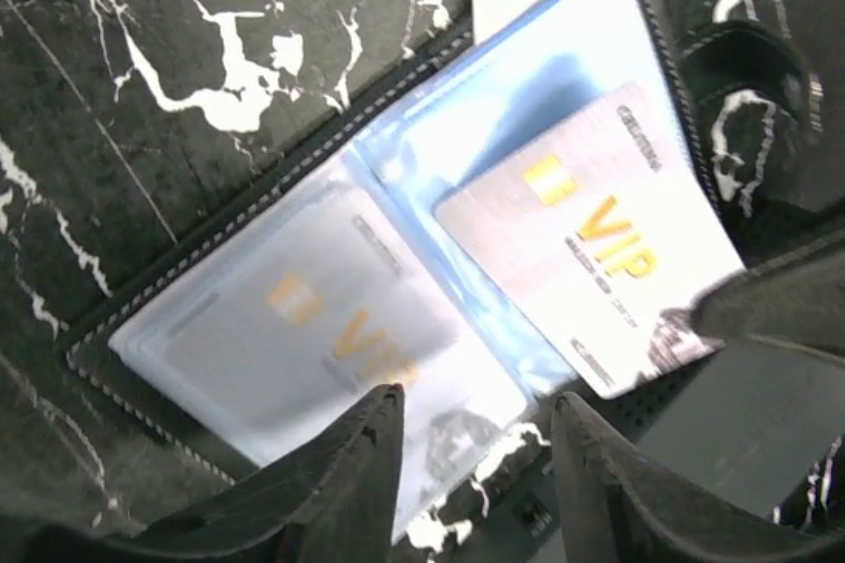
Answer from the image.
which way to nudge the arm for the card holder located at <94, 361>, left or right The card holder located at <94, 361>? left.
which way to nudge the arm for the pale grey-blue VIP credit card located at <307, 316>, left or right The pale grey-blue VIP credit card located at <307, 316>? left.
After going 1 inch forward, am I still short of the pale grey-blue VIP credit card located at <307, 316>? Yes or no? No.
